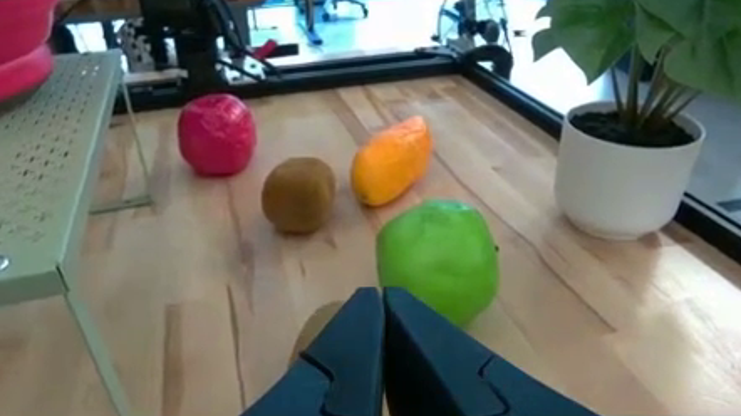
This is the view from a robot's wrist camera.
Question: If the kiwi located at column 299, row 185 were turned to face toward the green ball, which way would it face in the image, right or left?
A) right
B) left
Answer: A

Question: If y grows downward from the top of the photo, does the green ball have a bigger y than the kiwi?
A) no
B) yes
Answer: B

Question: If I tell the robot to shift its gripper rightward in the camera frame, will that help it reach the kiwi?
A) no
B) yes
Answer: A

